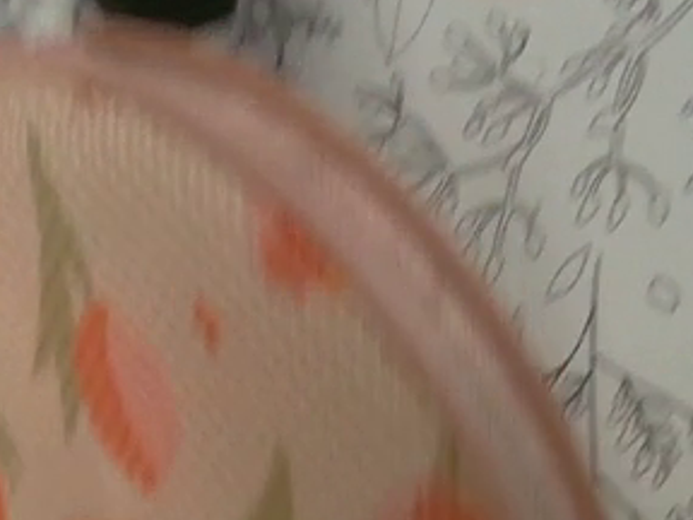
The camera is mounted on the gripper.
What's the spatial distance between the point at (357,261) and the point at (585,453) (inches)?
3.0 in.
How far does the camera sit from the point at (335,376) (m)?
0.133 m.
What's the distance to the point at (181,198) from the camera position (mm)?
142 mm.
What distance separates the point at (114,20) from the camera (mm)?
153 mm.
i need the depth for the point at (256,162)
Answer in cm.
13.5 cm.
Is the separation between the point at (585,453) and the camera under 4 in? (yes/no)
No.
